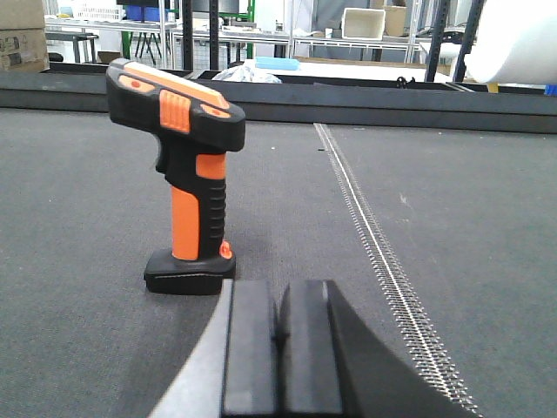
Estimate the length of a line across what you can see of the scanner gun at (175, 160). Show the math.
Real size ≈ 17.4 cm
Edges: (175, 76), (175, 293)
Apparent size = 293 - 76 = 217 px
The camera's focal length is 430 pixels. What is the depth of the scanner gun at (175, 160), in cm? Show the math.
Depth = focal length · real size / apparent size = 430 · 17.4 / 217 = 34.5 cm
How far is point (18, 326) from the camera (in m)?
0.318
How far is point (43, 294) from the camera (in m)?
0.352
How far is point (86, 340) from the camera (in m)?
0.307
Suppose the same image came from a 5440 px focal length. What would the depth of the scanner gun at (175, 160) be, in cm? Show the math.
Depth = focal length · real size / apparent size = 5440 · 17.4 / 217 = 436.2 cm
